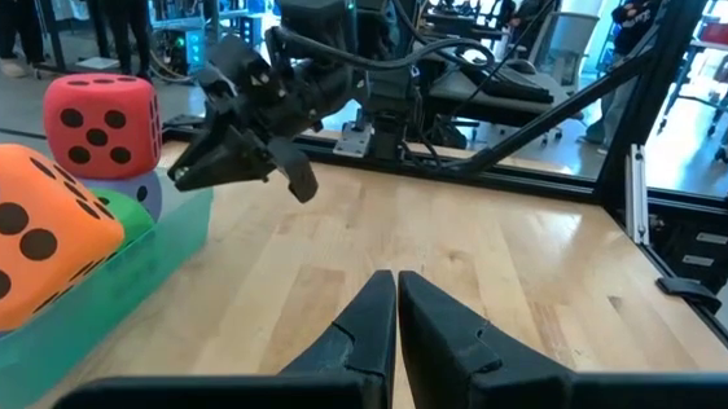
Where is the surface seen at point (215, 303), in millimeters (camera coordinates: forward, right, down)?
(373, -134, 89)

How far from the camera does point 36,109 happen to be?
2.982m

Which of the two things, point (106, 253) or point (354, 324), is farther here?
point (106, 253)

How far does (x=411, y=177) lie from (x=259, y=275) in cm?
35.0

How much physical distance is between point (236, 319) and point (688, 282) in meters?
0.516

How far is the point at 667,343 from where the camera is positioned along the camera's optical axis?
405mm

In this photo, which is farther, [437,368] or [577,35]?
[577,35]

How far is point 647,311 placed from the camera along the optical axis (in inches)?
17.64

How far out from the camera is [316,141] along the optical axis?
29.42 inches

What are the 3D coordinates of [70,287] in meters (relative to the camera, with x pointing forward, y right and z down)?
(0.257, -0.185, 0.053)

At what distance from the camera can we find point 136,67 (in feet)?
12.239

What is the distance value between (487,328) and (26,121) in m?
3.615

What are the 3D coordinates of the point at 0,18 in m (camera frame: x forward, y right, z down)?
(3.389, -2.988, -1.529)

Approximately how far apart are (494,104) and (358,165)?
0.498 meters

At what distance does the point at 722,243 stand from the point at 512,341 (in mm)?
840

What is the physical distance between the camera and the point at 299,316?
0.374m

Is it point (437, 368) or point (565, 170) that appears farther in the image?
point (565, 170)

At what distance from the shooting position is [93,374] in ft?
0.960

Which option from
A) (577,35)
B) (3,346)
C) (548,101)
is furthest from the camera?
(577,35)

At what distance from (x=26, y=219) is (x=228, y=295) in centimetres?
19.0

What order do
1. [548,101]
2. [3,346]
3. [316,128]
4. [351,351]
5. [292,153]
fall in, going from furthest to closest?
[548,101] > [316,128] > [292,153] > [3,346] > [351,351]

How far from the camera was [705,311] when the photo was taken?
463 millimetres

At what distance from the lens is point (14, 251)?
0.222 meters
